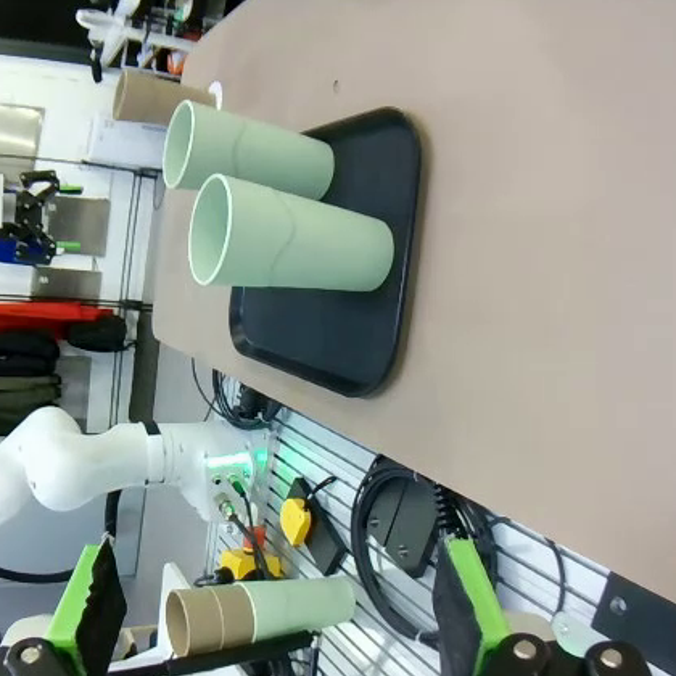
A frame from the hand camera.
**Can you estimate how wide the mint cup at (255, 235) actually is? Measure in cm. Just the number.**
7.2

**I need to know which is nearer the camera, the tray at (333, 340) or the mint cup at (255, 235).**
mint cup

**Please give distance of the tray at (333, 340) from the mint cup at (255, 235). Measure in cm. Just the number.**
18.1

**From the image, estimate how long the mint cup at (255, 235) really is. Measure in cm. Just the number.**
17.2

